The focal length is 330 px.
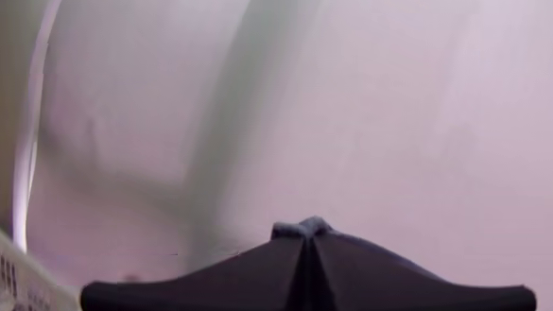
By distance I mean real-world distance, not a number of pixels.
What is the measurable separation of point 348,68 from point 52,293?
76.5 cm

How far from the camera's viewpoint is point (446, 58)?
0.57 m

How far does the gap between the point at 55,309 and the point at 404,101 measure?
0.85 meters

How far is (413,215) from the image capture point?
644 mm

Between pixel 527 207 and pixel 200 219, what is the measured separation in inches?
30.45

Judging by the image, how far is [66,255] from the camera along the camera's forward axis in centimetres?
72.6

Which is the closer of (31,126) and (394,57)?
(394,57)

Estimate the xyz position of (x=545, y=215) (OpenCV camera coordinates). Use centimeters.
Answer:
(68.7, 16.0, 61.7)

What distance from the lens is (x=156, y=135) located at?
648 mm

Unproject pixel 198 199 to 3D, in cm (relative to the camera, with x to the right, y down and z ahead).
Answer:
(-16.6, 9.3, 67.1)

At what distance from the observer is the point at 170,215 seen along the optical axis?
68.2 centimetres

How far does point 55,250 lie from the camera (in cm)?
72.8

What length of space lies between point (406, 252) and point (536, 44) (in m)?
0.58

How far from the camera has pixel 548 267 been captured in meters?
0.64

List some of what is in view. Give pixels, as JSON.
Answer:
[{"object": "basket", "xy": [38, 301]}]

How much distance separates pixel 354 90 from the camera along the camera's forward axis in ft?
1.98

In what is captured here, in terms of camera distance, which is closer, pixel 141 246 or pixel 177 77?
pixel 177 77
